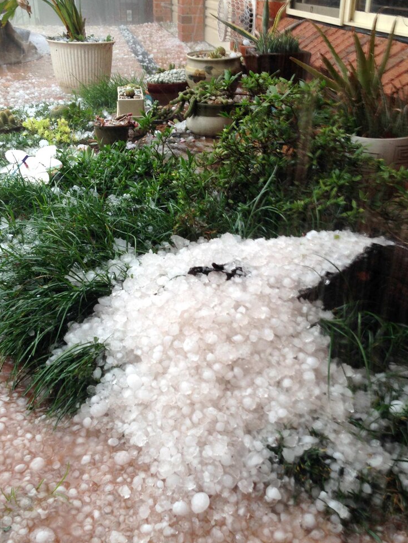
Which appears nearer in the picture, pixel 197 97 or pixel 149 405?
pixel 149 405

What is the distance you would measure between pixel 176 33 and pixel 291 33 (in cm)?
330

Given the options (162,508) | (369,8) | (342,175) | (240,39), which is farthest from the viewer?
(240,39)

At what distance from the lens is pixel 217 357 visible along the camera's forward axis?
1.84 metres

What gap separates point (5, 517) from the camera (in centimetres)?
153

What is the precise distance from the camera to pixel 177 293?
2.10 metres

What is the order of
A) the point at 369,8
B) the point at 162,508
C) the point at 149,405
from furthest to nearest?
the point at 369,8, the point at 149,405, the point at 162,508

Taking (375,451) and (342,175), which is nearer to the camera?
(375,451)

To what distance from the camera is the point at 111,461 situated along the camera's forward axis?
1714 millimetres

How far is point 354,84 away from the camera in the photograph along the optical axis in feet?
8.35

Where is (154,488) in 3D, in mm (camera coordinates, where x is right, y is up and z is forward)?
(-151, -655, 1613)

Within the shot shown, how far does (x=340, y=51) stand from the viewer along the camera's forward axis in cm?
320

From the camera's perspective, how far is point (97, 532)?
4.89ft

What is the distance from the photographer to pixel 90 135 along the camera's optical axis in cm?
413

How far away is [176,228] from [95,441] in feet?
3.45

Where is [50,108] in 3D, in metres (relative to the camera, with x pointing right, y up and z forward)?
(-1.46, 1.56, 4.95)

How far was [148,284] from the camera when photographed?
220 centimetres

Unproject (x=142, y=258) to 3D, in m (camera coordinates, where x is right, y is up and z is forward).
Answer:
(-0.28, 0.06, 2.38)

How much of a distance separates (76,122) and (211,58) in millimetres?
1276

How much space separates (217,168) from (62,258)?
950 millimetres

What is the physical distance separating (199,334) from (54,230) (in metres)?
0.97

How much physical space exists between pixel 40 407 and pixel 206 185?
1337 mm

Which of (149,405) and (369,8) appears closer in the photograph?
(149,405)
